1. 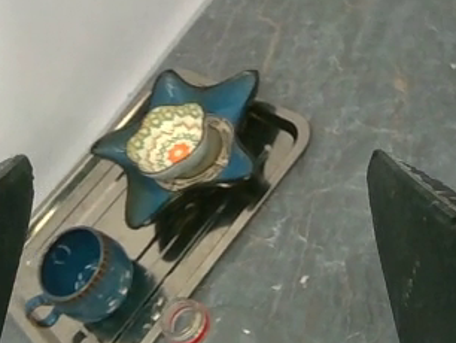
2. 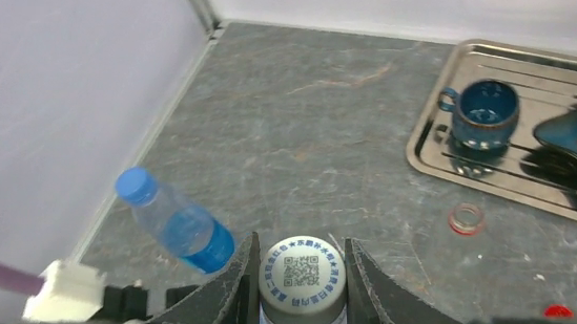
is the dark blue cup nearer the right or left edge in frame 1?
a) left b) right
a) left
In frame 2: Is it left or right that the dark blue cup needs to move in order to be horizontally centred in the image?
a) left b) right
a) left
